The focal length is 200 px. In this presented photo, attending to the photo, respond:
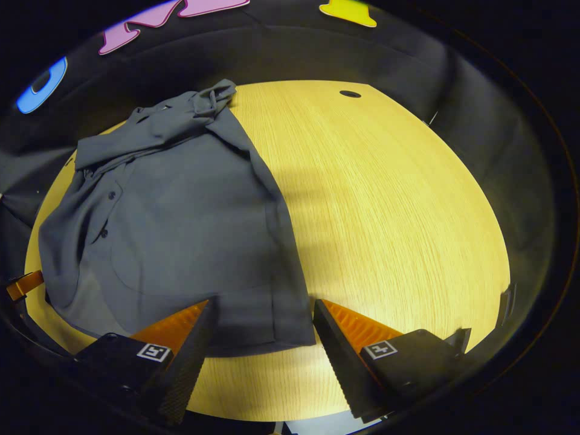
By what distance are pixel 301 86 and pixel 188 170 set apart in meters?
0.428

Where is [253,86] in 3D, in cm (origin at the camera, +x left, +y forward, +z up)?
(8.8, 43.5, 43.4)

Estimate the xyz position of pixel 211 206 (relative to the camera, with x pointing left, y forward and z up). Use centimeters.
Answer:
(8.8, 20.5, 1.5)

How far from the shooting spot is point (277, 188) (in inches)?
8.21

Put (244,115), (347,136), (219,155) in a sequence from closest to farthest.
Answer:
(219,155) → (347,136) → (244,115)

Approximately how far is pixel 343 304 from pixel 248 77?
0.635m

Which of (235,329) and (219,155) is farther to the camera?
(219,155)

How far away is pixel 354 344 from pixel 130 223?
0.276 metres

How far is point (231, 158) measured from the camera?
246mm

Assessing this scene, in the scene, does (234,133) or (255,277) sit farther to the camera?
(234,133)

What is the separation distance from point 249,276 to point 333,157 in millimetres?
204

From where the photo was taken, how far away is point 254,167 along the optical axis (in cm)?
22.1

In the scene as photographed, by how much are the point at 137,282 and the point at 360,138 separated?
1.272 feet

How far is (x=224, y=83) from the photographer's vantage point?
1.104 ft

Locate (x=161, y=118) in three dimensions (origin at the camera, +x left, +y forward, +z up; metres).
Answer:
(0.233, 0.259, 0.218)

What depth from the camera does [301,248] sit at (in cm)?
18.6

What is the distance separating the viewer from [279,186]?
0.227 m

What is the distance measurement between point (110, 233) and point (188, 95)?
47.7cm

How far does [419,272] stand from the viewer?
0.169 meters

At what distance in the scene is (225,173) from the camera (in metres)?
0.231

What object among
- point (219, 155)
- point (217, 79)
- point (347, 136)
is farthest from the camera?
point (217, 79)

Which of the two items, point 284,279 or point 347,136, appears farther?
point 347,136

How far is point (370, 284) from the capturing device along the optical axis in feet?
0.543
